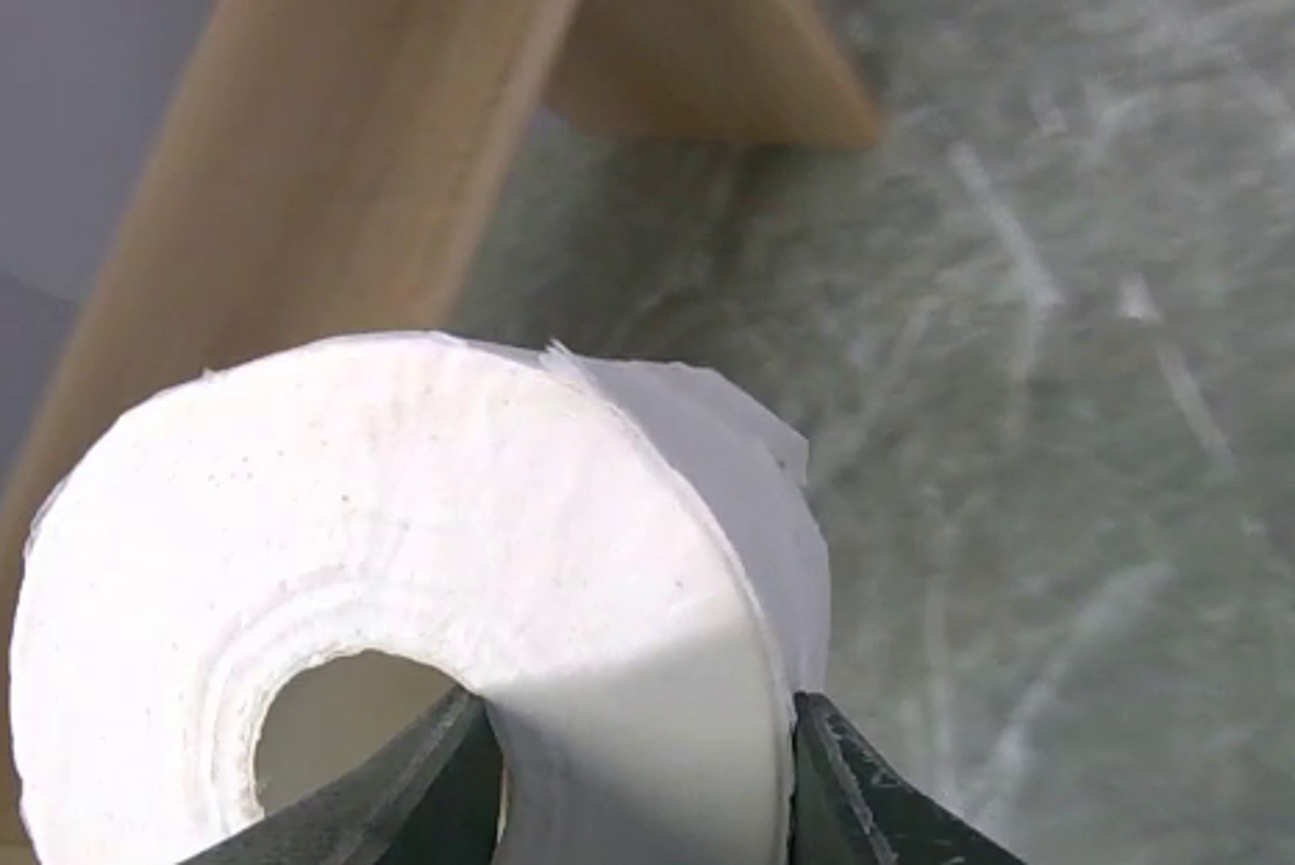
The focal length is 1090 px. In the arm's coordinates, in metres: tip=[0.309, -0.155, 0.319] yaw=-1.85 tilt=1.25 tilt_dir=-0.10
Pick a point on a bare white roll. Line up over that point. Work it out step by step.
Bare white roll: pixel (365, 560)
Spot straight below the gripper: (650, 709)
Offset right in the picture ≈ -0.022 m
Offset up in the picture ≈ 0.015 m
Picture right, in the arm's axes = (cos(yaw), sin(yaw)) = (cos(-1.85), sin(-1.85)) = (-0.276, -0.961)
Picture up, in the arm's axes = (-sin(yaw), cos(yaw)) = (0.961, -0.276)
Move = offset right × picture right + offset up × picture up = -0.022 × (-0.276, -0.961) + 0.015 × (0.961, -0.276) = (0.020, 0.017) m
New position = tip + move = (0.309, -0.155) + (0.020, 0.017) = (0.329, -0.138) m
Distance to move = √(0.020² + 0.017²) = 0.026 m
Lined up before moving (within 0.02 m)? 0.026 ≥ 0.02, so no
